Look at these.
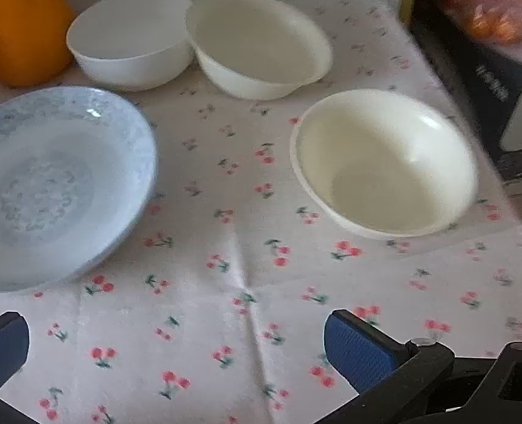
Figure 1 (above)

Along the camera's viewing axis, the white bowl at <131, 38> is 37 cm out.
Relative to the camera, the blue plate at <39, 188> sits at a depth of 29 cm.
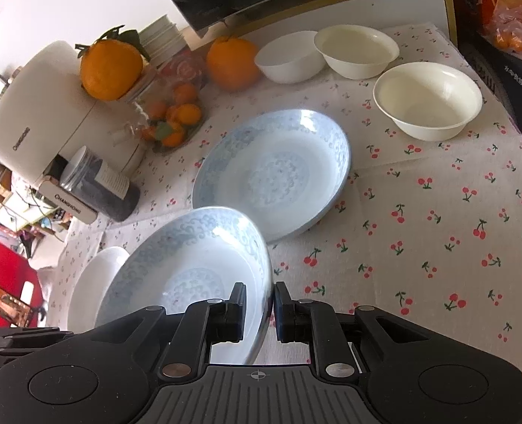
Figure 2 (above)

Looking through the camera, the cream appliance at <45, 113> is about 32 cm away.
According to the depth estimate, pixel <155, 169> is 43 cm from the camera.
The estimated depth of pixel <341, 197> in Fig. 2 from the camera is 26 cm.
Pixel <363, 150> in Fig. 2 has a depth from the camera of 28 cm.
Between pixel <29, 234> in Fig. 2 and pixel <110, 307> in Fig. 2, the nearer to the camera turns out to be pixel <110, 307> in Fig. 2.
